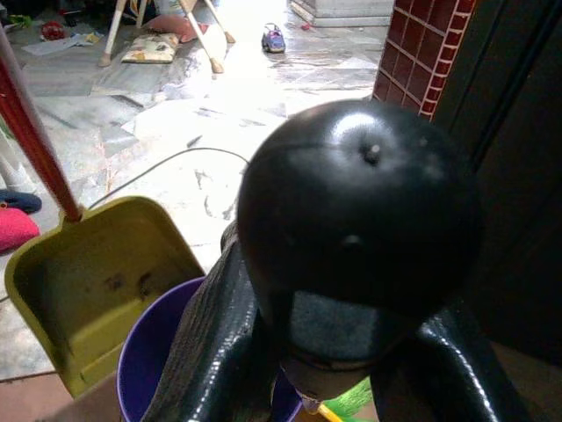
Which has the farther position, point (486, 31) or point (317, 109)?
point (486, 31)

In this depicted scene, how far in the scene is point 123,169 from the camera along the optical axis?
129.7cm

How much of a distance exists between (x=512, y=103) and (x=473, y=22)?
0.457 ft

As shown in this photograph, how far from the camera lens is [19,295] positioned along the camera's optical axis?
1.706ft

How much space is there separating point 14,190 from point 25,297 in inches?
30.15

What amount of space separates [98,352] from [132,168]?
0.819 metres

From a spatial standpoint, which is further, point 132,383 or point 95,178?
point 95,178

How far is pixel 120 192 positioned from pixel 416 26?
102.4cm

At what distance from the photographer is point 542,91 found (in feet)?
1.656

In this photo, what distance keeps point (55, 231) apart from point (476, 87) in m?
0.681

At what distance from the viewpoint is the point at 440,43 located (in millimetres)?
523

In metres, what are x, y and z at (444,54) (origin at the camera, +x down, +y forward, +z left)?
(-0.222, 0.520, -0.240)

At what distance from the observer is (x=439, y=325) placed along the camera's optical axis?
0.064 m

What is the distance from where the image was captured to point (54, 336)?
583 millimetres

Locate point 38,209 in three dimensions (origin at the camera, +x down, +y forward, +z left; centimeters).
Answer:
(1.0, 112.6, 77.0)

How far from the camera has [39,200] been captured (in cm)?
112.8

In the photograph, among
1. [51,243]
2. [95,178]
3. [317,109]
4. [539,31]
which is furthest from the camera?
[95,178]

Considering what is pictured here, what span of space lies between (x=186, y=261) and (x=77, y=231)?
19.4 cm

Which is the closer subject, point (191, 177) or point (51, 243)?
point (51, 243)

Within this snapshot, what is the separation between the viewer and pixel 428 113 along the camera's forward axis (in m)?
0.579

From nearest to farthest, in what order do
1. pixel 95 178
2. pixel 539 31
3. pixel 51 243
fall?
1. pixel 539 31
2. pixel 51 243
3. pixel 95 178

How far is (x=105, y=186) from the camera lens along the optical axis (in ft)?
4.007

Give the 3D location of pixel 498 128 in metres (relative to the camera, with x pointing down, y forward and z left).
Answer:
(-0.123, 0.562, -0.345)
